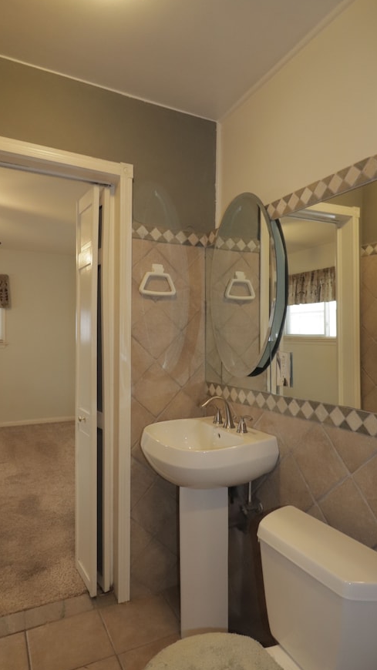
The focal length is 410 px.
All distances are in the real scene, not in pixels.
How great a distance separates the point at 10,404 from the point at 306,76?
5486 millimetres

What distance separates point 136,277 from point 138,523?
124 centimetres

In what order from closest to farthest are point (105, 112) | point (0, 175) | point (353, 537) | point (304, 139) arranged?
point (353, 537), point (304, 139), point (105, 112), point (0, 175)

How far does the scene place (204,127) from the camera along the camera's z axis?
7.40 ft

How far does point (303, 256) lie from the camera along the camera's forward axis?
5.41 ft

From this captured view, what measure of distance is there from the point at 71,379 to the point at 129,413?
14.6ft

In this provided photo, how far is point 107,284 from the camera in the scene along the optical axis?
6.82 ft

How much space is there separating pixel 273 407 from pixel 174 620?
1135mm

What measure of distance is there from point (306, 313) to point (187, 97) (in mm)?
1264

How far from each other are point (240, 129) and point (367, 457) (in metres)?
1.66

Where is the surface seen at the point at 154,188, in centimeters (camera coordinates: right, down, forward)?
(-17, -75, 212)

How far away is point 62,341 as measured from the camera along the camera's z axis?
616 centimetres

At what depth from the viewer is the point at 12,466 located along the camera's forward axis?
4140 mm

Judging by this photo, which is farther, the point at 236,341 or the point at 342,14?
the point at 236,341

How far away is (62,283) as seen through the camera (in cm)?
614

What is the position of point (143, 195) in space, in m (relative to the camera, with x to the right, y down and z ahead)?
(-0.22, -0.70, 2.09)

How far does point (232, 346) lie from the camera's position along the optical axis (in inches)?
80.2

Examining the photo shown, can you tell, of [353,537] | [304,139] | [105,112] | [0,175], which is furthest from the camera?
[0,175]

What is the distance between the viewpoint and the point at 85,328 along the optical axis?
2.19m

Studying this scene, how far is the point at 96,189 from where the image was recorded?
2.09 m

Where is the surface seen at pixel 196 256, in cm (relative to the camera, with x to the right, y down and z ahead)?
(4, -42, 223)

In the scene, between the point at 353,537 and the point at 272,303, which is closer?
the point at 353,537
